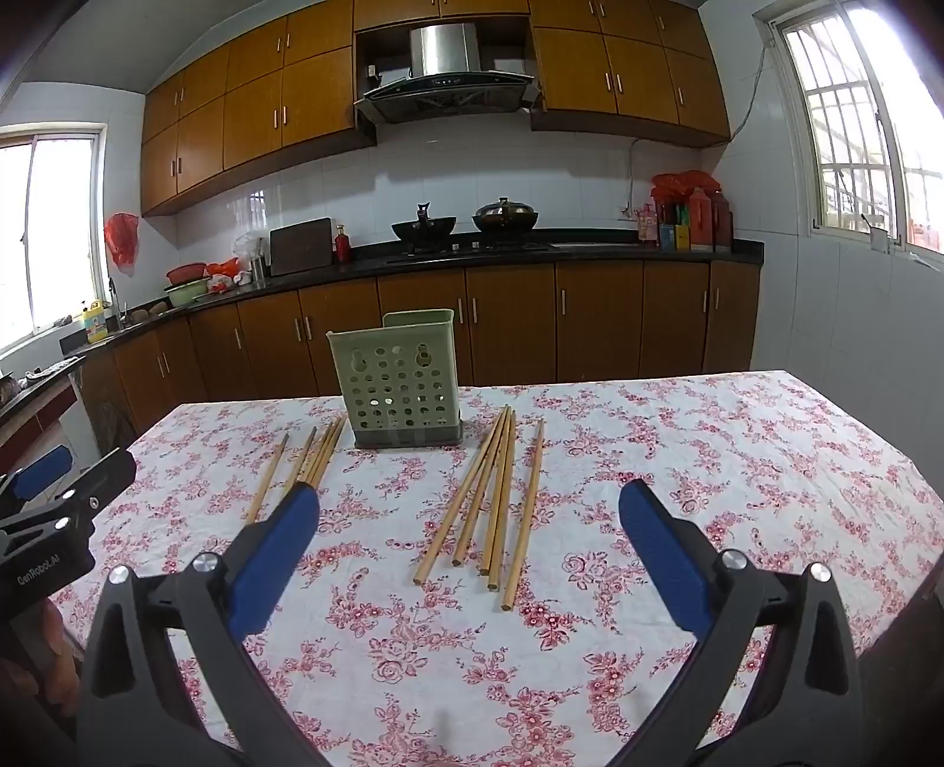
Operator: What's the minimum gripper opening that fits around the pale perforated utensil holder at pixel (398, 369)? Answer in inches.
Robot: 5.0 in.
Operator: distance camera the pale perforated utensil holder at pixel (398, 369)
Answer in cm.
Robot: 37.1 cm.
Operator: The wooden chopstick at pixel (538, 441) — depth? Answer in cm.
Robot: 39.6 cm.
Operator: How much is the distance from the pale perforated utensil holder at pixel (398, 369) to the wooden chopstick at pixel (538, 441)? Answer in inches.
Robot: 6.8 in.
